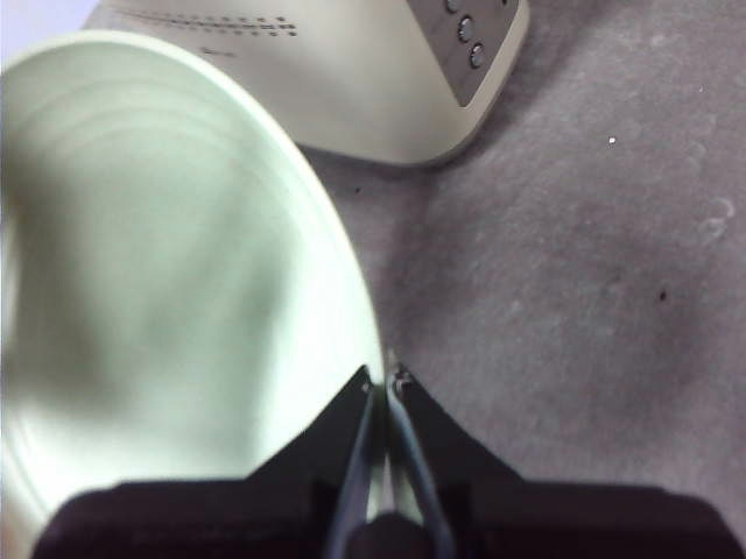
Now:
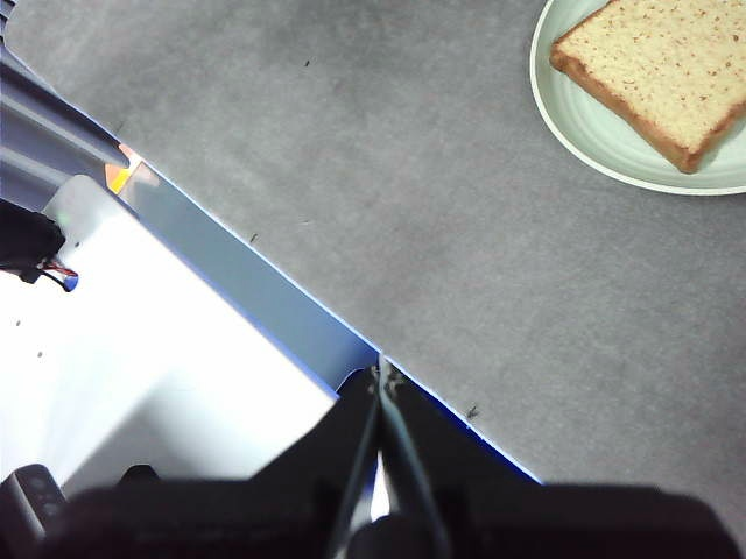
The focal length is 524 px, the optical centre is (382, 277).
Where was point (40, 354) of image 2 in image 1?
out of view
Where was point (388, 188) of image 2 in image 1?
hidden
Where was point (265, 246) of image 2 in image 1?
hidden
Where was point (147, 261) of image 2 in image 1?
hidden
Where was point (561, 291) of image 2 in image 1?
out of view
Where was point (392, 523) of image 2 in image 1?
on the gripper
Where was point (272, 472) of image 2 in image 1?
on the gripper
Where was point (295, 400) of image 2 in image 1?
out of view
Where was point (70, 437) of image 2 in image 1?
out of view
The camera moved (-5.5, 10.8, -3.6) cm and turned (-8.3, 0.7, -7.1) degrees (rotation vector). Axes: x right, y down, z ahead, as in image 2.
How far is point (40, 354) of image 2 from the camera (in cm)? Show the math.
In image 1: out of view, so can't triangulate
Depth by eye ≈ 48.1 cm
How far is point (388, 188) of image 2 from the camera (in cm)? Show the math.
In image 1: hidden, so can't triangulate
Depth by eye ≈ 38.3 cm
